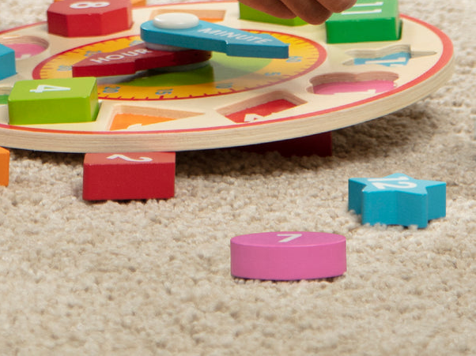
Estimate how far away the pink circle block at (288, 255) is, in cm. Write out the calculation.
Opposite edges: (230, 255), (346, 255)
Actual span ≈ 5.4 cm
Apparent span = 346 - 230 = 116 px
Focal length ≈ 2490 px
Depth = focal length · actual span / apparent span = 2490 · 5.4 / 116 = 115.9 cm
